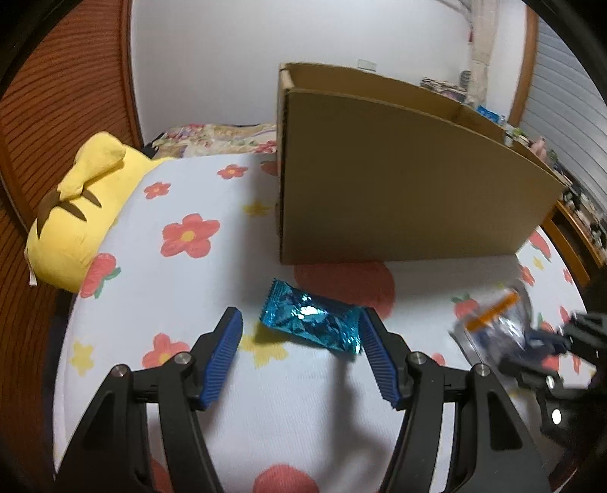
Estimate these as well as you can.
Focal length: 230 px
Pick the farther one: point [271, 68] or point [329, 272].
Point [271, 68]
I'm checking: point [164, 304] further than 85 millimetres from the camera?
Yes
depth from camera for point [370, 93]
264 millimetres
